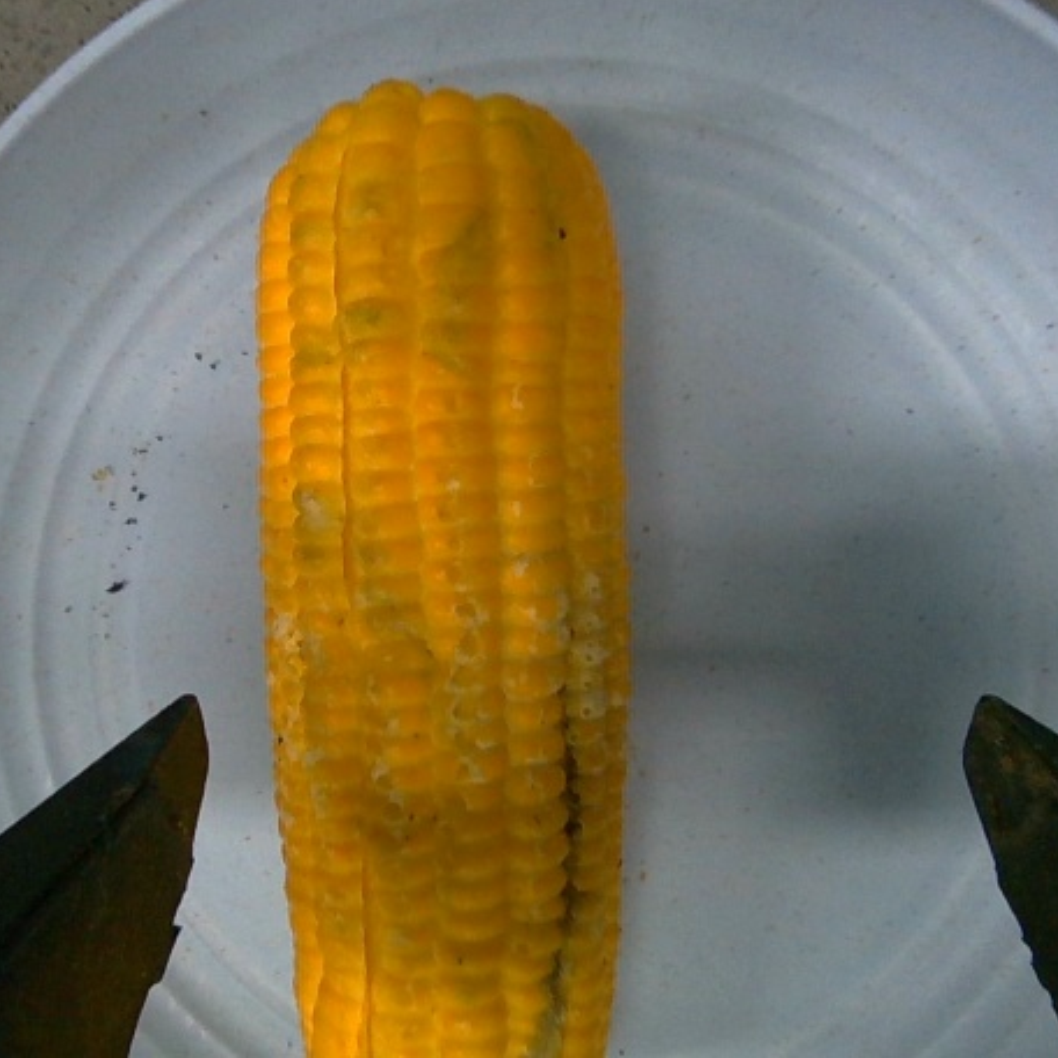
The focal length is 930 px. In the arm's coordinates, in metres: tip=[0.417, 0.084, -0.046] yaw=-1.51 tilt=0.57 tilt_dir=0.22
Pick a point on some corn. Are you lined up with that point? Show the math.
Corn: at (441, 488)
Going straight down, the gripper lands at: (566, 706)
Gap right in the picture ~ -0.015 m
Gap up in the picture ~ 0.025 m
Picture right, in the arm's axes = (cos(yaw), sin(yaw)) = (cos(-1.51), sin(-1.51)) = (0.061, -0.998)
Picture up, in the arm's axes = (-sin(yaw), cos(yaw)) = (0.998, 0.061)
Move = gap right * picture right + gap up * picture up = -0.015 * (0.061, -0.998) + 0.025 * (0.998, 0.061) = (0.024, 0.016) m
Goal = tip + move = (0.417, 0.084) + (0.024, 0.016) = (0.441, 0.100) m
Length of the move = sqrt(0.024**2 + 0.016**2) = 0.029 m
Lined up (within 0.02 m)? 0.029 >= 0.02, so no
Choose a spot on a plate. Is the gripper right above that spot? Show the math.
Plate: at (926, 256)
Going straight down, the gripper lands at: (566, 706)
Gap right in the picture ~ 0.054 m
Gap up in the picture ~ 0.065 m
Picture right, in the arm's axes = (cos(yaw), sin(yaw)) = (cos(-1.51), sin(-1.51)) = (0.061, -0.998)
Picture up, in the arm's axes = (-sin(yaw), cos(yaw)) = (0.998, 0.061)
Move = gap right * picture right + gap up * picture up = 0.054 * (0.061, -0.998) + 0.065 * (0.998, 0.061) = (0.068, -0.050) m
Goal = tip + move = (0.417, 0.084) + (0.068, -0.050) = (0.485, 0.034) m
Length of the move = sqrt(0.068**2 + (-0.050)**2) = 0.084 m
Lined up (within 0.02 m)? 0.084 >= 0.02, so no
